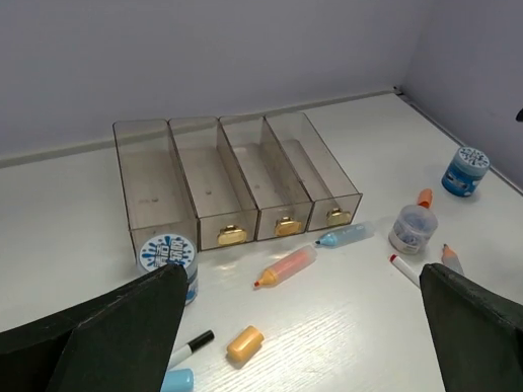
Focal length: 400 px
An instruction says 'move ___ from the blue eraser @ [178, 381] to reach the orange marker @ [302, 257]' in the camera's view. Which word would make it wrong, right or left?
left
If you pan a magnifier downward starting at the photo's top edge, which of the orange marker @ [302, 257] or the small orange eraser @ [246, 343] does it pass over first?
the orange marker
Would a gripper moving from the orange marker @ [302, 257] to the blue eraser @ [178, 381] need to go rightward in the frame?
no
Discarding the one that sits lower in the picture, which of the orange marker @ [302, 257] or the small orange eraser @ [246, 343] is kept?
the orange marker
